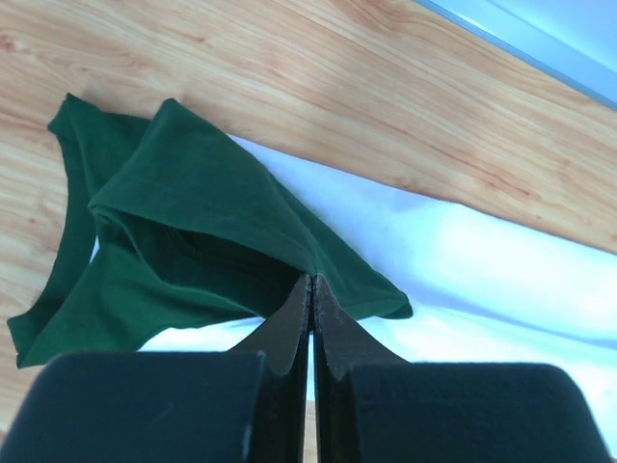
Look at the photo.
- Checking: how far is the spot at pixel (596, 318) from the spot at pixel (344, 64)? Answer in cm. A rough figure will do.
- around 33 cm
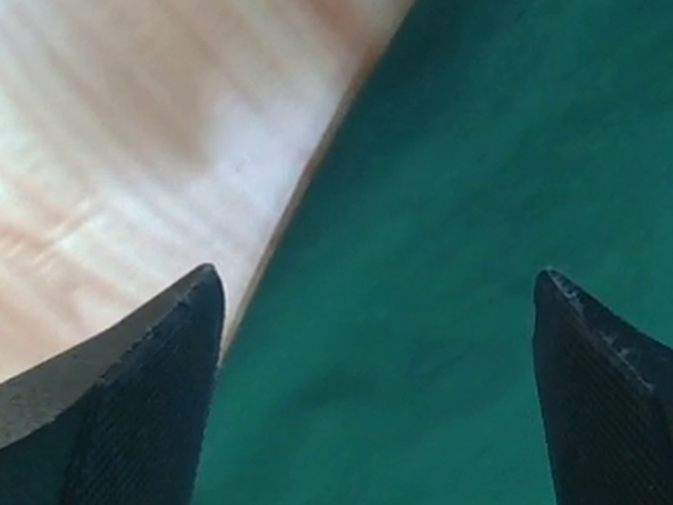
- Checking: how far is the spot at pixel (93, 257) from the spot at pixel (302, 325)? Answer in cm. A rough figure will do.
- around 5 cm
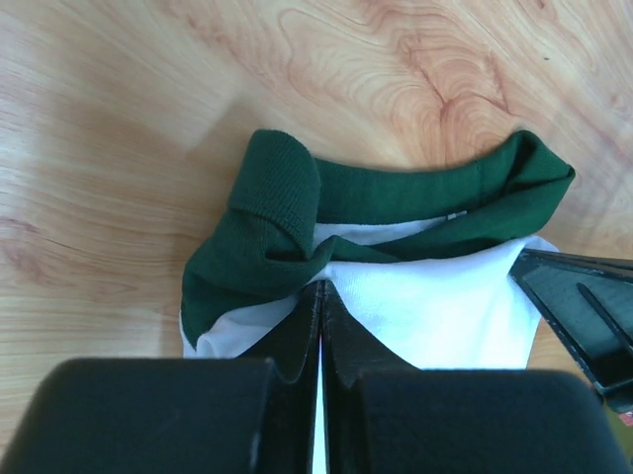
- Checking: how far is the spot at pixel (226, 263) from the spot at pixel (135, 149)? Answer in cm. A rough figure will do.
- around 4 cm
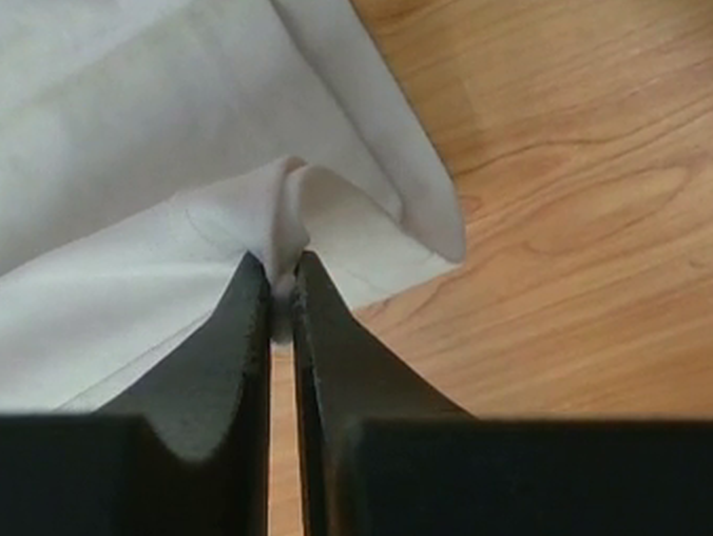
- Checking: how far is the spot at pixel (245, 98) from the spot at pixel (676, 182)? Answer in cm. A rough figure will do.
- around 11 cm
